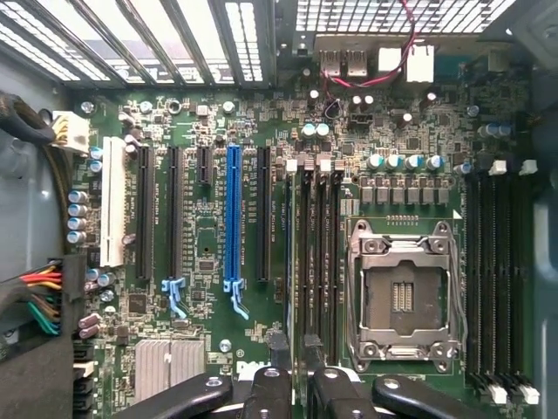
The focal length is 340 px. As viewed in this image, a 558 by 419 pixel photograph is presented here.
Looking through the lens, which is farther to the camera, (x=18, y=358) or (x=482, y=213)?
(x=482, y=213)

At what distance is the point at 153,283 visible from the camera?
238mm

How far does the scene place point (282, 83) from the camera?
0.241 meters

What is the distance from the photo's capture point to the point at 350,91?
0.239 m

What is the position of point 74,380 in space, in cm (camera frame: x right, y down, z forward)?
(-13.3, 10.9, 22.2)

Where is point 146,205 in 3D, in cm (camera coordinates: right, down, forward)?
(-8.9, -0.5, 23.0)

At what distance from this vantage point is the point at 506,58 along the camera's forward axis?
217 mm

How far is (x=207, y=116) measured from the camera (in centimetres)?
24.1

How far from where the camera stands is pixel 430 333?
0.230m

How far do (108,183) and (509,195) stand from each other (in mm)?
271

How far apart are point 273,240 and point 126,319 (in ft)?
0.380

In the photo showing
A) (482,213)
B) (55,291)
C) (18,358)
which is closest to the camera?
(18,358)

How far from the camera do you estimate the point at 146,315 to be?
237mm

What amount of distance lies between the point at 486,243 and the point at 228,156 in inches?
7.29

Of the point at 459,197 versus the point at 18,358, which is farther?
the point at 459,197

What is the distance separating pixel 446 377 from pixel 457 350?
0.020 meters

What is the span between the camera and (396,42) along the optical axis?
0.210 metres

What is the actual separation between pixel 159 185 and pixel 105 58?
84mm

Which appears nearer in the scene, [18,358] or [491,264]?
[18,358]

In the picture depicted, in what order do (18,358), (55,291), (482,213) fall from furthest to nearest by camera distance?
(482,213), (55,291), (18,358)

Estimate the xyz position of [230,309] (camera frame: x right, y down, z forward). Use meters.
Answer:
(-0.033, 0.066, 0.237)

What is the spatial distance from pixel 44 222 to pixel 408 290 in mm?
247

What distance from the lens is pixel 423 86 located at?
0.219m
